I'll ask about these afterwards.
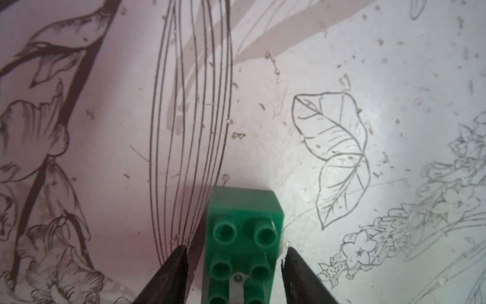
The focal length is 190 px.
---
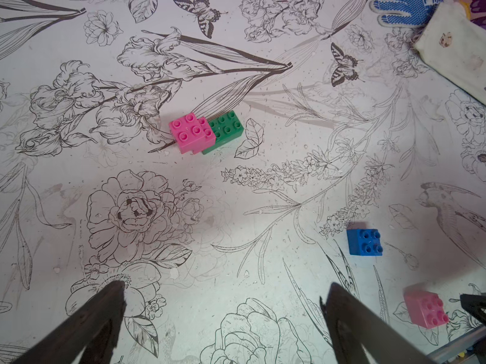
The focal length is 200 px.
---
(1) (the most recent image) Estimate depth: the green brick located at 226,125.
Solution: 27.6 centimeters
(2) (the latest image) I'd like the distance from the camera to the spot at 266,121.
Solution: 31.6 centimeters
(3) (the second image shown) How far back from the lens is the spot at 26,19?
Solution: 27.0 centimeters
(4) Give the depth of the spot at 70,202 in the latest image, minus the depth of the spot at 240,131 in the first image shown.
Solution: 14.1 centimeters
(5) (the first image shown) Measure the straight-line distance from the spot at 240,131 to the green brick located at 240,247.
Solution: 4.7 centimeters
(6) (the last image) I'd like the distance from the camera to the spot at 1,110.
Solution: 23.4 centimeters
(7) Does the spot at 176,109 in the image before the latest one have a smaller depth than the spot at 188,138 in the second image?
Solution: yes
